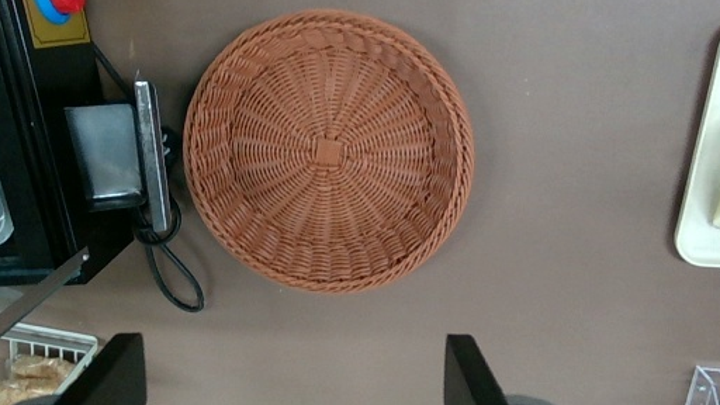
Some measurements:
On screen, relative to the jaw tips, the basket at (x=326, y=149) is higher.
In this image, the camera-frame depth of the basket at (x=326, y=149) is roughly 58cm.
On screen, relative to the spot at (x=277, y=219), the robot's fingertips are lower.
